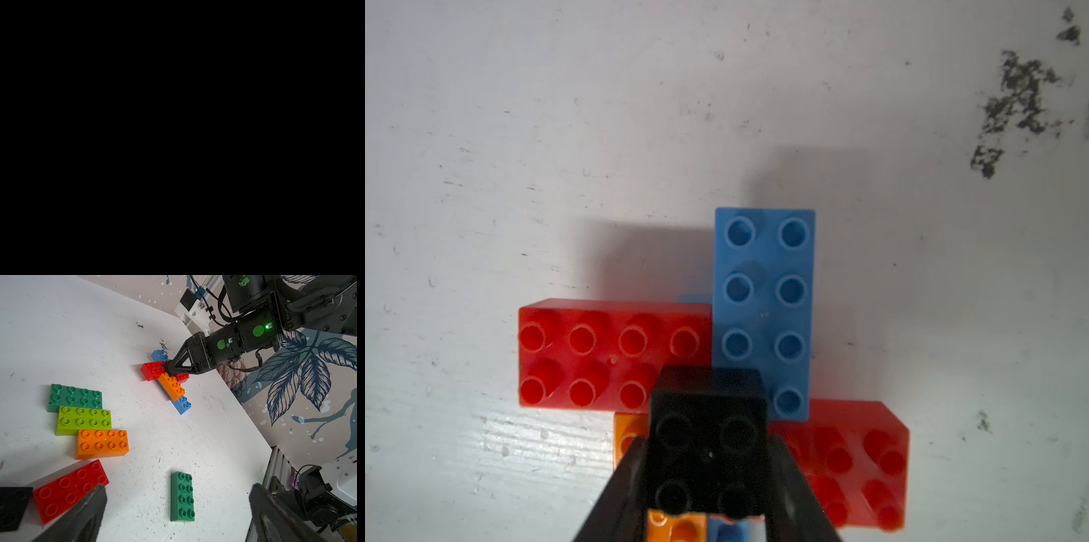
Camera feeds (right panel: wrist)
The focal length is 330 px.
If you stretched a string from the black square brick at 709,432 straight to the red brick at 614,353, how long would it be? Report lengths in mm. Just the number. 42
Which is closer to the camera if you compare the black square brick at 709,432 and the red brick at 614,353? black square brick
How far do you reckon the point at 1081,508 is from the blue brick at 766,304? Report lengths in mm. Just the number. 169
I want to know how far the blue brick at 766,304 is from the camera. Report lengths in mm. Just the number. 103
